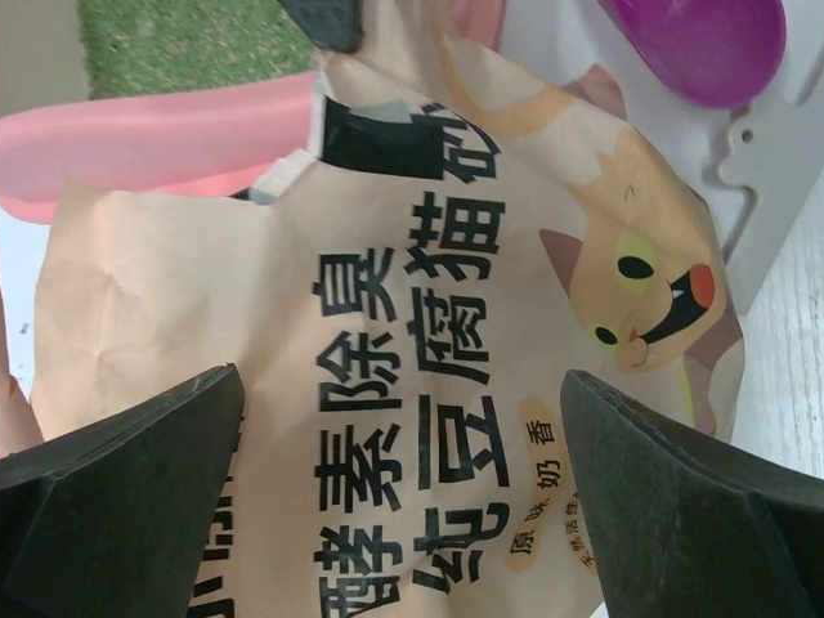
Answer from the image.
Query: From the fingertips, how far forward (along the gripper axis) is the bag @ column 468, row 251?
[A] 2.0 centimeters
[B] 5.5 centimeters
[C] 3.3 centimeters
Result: C
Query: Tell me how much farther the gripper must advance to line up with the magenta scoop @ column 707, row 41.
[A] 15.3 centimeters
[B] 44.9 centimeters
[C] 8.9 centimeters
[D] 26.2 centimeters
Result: A
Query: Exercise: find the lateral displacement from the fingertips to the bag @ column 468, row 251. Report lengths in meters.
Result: Right: 0.018 meters.
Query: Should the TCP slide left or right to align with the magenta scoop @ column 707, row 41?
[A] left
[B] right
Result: B
